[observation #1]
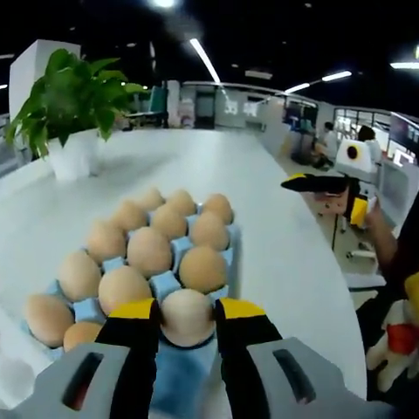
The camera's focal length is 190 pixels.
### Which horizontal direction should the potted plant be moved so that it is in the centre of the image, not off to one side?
right

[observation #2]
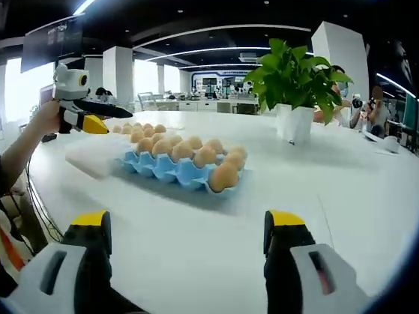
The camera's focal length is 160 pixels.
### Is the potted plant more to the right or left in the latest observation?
right

